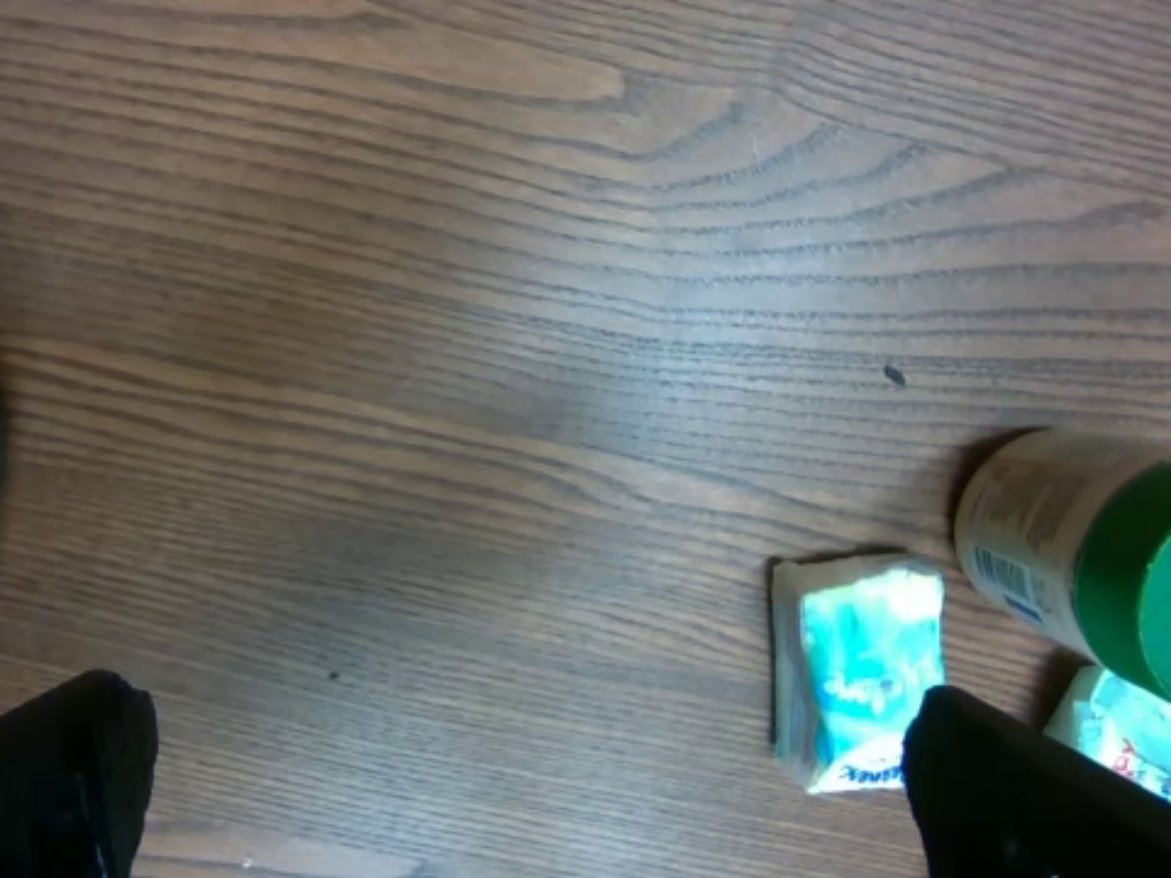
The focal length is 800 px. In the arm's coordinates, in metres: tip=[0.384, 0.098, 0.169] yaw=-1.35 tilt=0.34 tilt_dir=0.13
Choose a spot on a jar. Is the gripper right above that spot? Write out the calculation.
Jar: at (1125, 535)
Going straight down, the gripper lands at: (504, 479)
Offset right in the picture ≈ 0.159 m
Offset up in the picture ≈ -0.001 m
Picture right, in the arm's axes = (cos(yaw), sin(yaw)) = (cos(-1.35), sin(-1.35)) = (0.219, -0.976)
Picture up, in the arm's axes = (-sin(yaw), cos(yaw)) = (0.976, 0.219)
Move = offset right * picture right + offset up * picture up = 0.159 * (0.219, -0.976) + (-0.001) * (0.976, 0.219) = (0.034, -0.155) m
New position = tip + move = (0.384, 0.098) + (0.034, -0.155) = (0.418, -0.057) m
Distance to move = sqrt(0.034^2 + (-0.155)^2) = 0.159 m
Lined up (within 0.02 m)? 0.159 >= 0.02, so no
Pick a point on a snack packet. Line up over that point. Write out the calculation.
Snack packet: at (855, 606)
Going straight down, the gripper lands at: (504, 479)
Offset right in the picture ≈ 0.111 m
Offset up in the picture ≈ -0.035 m
Picture right, in the arm's axes = (cos(yaw), sin(yaw)) = (cos(-1.35), sin(-1.35)) = (0.219, -0.976)
Picture up, in the arm's axes = (-sin(yaw), cos(yaw)) = (0.976, 0.219)
Move = offset right * picture right + offset up * picture up = 0.111 * (0.219, -0.976) + (-0.035) * (0.976, 0.219) = (-0.010, -0.116) m
New position = tip + move = (0.384, 0.098) + (-0.010, -0.116) = (0.374, -0.018) m
Distance to move = sqrt((-0.010)^2 + (-0.116)^2) = 0.116 m
Already lined up (within 0.02 m)? 0.116 >= 0.02, so no
